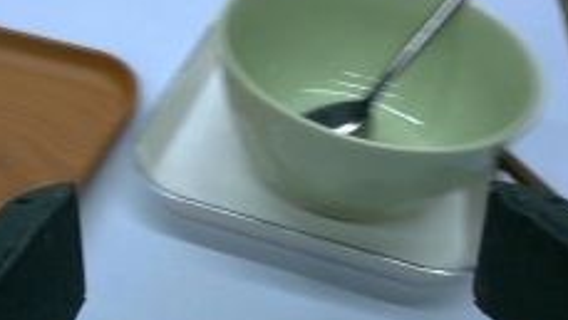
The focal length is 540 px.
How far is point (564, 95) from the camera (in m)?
0.303
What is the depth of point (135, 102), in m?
0.248
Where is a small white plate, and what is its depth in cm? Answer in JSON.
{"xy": [420, 246], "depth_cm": 21.6}
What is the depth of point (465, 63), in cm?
23.2
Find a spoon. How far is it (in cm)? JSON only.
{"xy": [343, 117], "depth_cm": 22.2}
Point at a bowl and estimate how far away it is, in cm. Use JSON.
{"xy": [318, 23], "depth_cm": 24.6}
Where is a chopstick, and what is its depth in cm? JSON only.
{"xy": [512, 164], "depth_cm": 22.6}
